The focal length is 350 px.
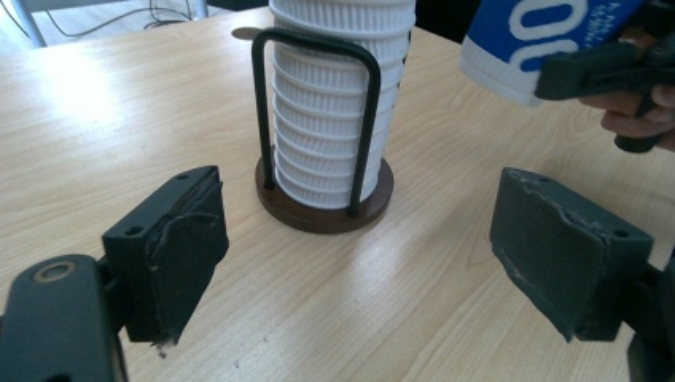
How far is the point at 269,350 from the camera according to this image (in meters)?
0.183

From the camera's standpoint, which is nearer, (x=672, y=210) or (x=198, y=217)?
(x=198, y=217)

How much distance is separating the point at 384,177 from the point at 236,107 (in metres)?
0.172

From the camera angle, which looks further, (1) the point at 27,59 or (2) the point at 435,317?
(1) the point at 27,59

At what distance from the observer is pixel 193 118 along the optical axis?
0.325 m

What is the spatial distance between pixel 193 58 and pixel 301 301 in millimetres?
342

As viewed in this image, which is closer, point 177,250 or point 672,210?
point 177,250

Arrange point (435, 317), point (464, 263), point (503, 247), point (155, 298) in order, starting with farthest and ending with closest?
point (464, 263)
point (435, 317)
point (503, 247)
point (155, 298)

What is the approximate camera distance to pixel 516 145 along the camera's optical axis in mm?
345

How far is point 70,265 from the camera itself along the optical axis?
0.066 meters

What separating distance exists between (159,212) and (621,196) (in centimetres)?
37.2

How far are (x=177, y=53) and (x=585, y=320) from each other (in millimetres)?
467

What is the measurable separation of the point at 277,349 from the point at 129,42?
16.85 inches

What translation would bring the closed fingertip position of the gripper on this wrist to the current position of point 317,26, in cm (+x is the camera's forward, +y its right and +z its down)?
(5.4, -1.4, -7.3)

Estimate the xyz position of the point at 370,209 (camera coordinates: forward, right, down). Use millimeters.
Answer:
(248, 23, 13)

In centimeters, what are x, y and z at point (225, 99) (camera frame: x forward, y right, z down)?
(35.3, -11.5, -9.4)

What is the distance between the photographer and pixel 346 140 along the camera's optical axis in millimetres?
204

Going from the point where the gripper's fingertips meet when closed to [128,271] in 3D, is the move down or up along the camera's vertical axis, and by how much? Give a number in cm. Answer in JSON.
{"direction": "down", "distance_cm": 2.1}

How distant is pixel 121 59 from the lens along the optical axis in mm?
392

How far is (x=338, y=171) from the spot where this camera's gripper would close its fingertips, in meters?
0.113

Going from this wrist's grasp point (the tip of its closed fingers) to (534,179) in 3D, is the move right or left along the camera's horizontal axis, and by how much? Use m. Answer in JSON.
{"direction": "right", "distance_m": 0.047}

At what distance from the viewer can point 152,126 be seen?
310mm

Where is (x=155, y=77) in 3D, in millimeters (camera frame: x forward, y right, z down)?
(372, -197, -124)

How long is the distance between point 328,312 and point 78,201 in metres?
0.193

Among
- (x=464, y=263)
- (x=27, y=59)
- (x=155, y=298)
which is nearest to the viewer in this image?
(x=155, y=298)

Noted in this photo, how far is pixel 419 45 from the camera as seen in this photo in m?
0.509

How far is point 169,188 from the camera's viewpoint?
0.085 meters
